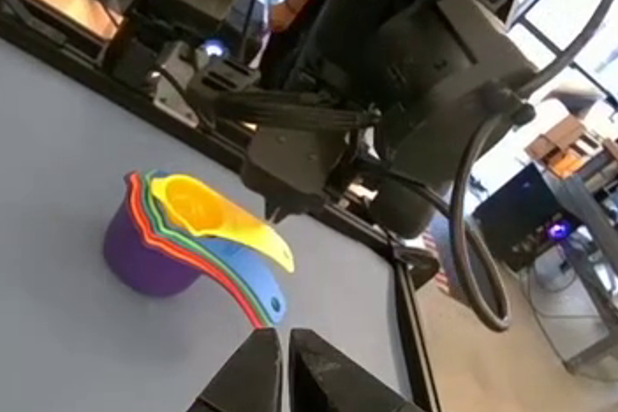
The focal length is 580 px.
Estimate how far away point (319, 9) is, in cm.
34.5
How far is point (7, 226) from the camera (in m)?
0.396
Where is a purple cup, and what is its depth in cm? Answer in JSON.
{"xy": [157, 275], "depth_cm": 41.4}
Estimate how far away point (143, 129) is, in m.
0.570
